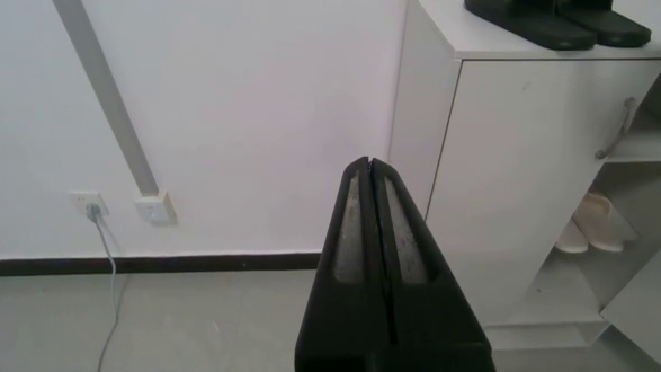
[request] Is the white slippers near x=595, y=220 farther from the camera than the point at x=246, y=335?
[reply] no
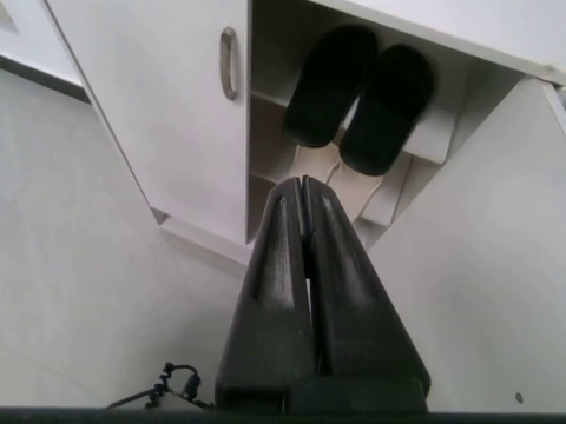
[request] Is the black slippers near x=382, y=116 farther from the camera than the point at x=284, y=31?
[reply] no
